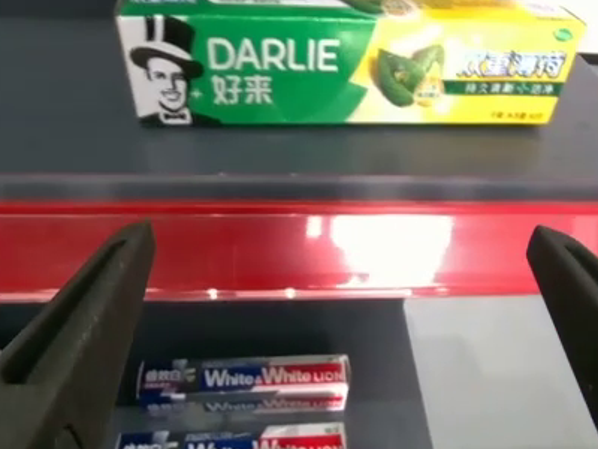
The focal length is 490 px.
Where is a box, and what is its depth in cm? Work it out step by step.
Location: (247, 59)
Endpoints: (126, 57), (574, 57)
Size in the image = 574 - 126 = 448 px
Real size ≈ 19.3 cm
Distance from the camera = focal length · real size / size in the image = 490 · 19.3 / 448 = 21.1 cm
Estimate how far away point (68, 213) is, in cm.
18.9
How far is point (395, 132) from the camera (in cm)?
22.7
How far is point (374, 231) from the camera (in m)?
0.202
